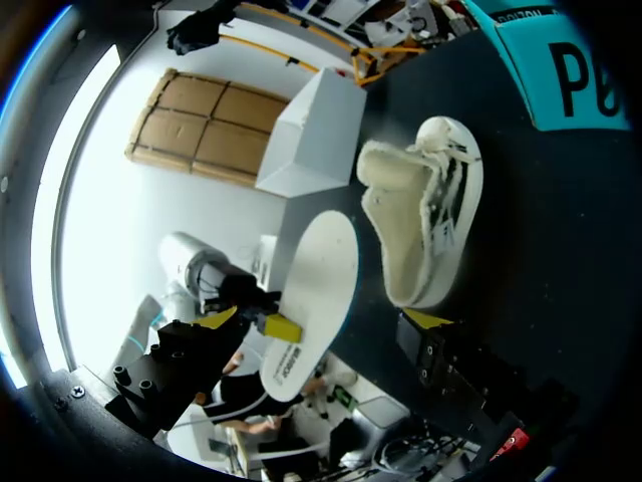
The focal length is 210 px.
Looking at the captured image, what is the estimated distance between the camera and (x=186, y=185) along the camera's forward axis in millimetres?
1293

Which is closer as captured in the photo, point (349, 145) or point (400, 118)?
point (400, 118)

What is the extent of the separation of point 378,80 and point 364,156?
0.414m

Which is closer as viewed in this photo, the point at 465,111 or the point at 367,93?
the point at 465,111

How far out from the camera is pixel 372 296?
337 mm

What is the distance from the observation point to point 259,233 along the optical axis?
1586 mm

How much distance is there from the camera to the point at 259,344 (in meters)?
1.684

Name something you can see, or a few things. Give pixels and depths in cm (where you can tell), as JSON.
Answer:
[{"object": "shoe", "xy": [421, 222]}, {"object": "insole", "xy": [315, 290], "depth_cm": 20.3}]

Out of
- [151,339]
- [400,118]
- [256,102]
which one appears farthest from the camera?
[256,102]

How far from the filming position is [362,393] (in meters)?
1.109

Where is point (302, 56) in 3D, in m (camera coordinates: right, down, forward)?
(-0.195, -1.860, 1.579)

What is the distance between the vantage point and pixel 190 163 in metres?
1.202

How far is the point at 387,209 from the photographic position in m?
0.251

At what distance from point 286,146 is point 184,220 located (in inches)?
41.07

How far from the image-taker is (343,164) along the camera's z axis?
45.9 cm

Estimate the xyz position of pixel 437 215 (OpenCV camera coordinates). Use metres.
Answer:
(0.114, -0.022, 0.185)

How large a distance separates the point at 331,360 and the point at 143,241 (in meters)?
1.691

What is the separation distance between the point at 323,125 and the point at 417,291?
0.388 metres
